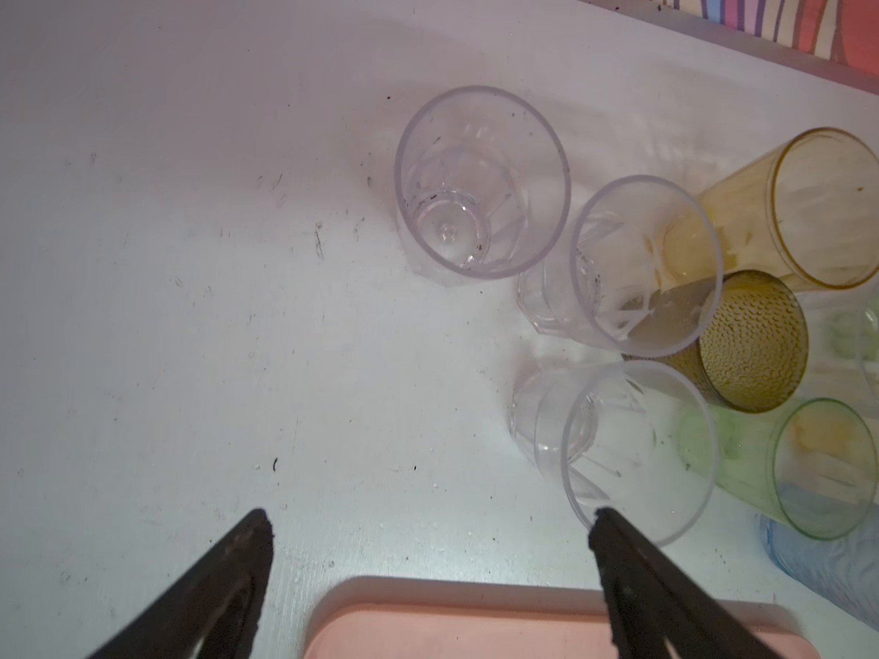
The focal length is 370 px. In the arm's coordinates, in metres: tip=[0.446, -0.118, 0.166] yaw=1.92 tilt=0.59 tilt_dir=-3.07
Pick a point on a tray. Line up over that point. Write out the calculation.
Tray: at (472, 621)
Where the gripper would land: (387, 429)
Error right in the image ~ 0.057 m
Error up in the image ~ -0.119 m
Image right, in the arm's axes = (cos(yaw), sin(yaw)) = (cos(1.92), sin(1.92)) = (-0.342, 0.940)
Image up, in the arm's axes = (-sin(yaw), cos(yaw)) = (-0.940, -0.342)
Move = error right * image right + error up * image up = 0.057 * (-0.342, 0.940) + (-0.119) * (-0.940, -0.342) = (0.092, 0.094) m
Goal = tip + move = (0.446, -0.118) + (0.092, 0.094) = (0.538, -0.024) m
Distance to move = sqrt(0.092**2 + 0.094**2) = 0.132 m
Lined up before the move (within 0.02 m)? 0.132 >= 0.02, so no
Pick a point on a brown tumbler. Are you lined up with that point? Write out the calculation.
Brown tumbler: at (746, 342)
Where the gripper would land: (387, 429)
Error right in the image ~ 0.192 m
Error up in the image ~ 0.050 m
Image right, in the arm's axes = (cos(yaw), sin(yaw)) = (cos(1.92), sin(1.92)) = (-0.342, 0.940)
Image up, in the arm's axes = (-sin(yaw), cos(yaw)) = (-0.940, -0.342)
Move = error right * image right + error up * image up = 0.192 * (-0.342, 0.940) + 0.050 * (-0.940, -0.342) = (-0.113, 0.163) m
Goal = tip + move = (0.446, -0.118) + (-0.113, 0.163) = (0.333, 0.045) m
Distance to move = sqrt((-0.113)**2 + 0.163**2) = 0.198 m
Lined up (within 0.02 m)? 0.198 >= 0.02, so no
